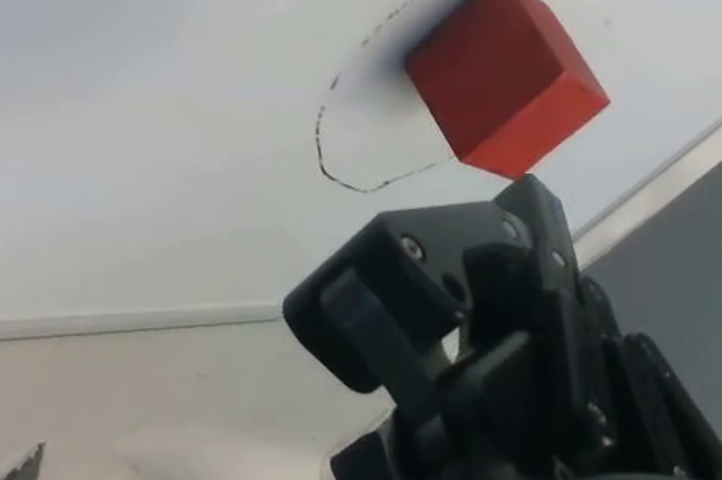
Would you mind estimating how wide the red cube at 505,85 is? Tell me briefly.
The width of the red cube at 505,85 is 5.8 centimeters.
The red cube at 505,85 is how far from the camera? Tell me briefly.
From the viewpoint of this photo, the red cube at 505,85 is 34.3 centimeters away.
